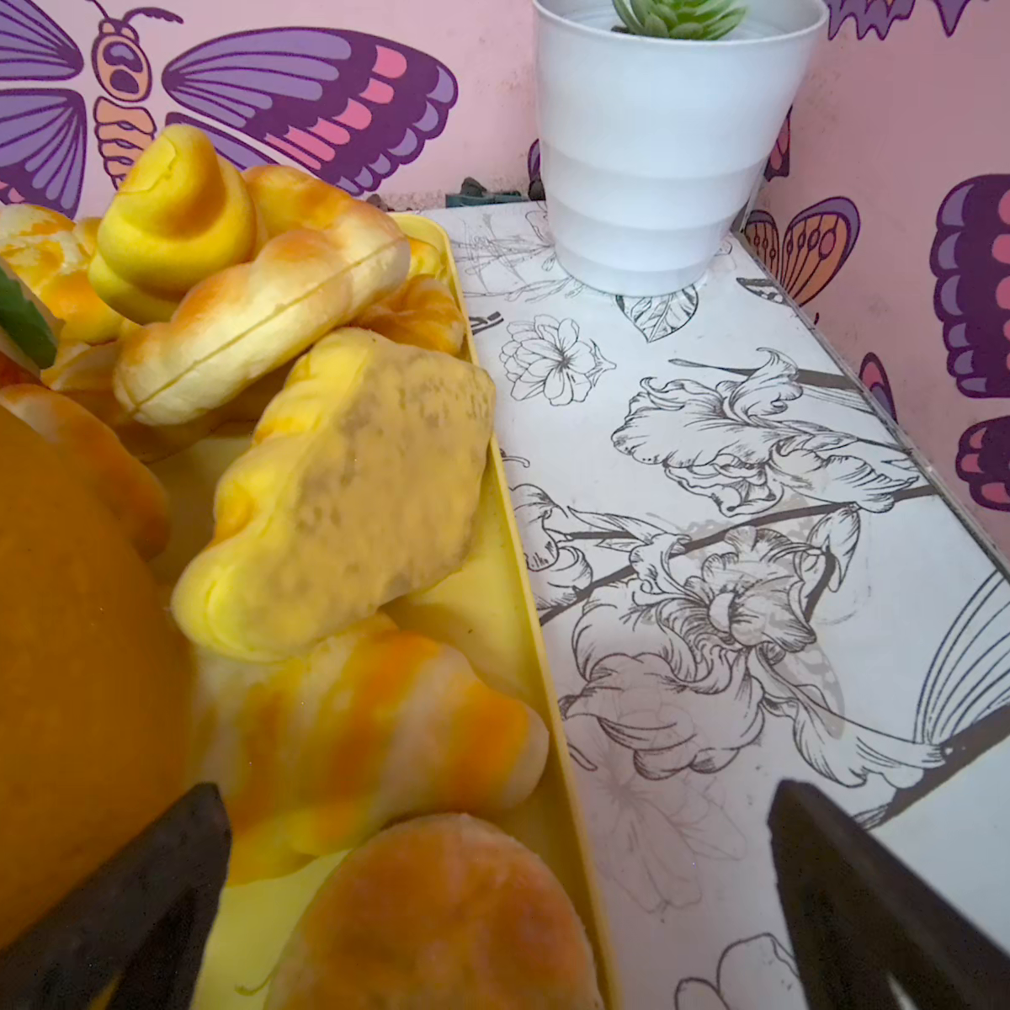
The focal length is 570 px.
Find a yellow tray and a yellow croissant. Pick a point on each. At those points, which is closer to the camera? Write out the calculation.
Yellow tray: at (474, 612), depth ≈ 19.4 cm
Yellow croissant: at (361, 734), depth ≈ 13.4 cm
Depths: 13.4 < 19.4
Closer to the camera: yellow croissant
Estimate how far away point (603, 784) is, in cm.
16.5
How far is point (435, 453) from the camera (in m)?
0.175
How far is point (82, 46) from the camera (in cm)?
32.2
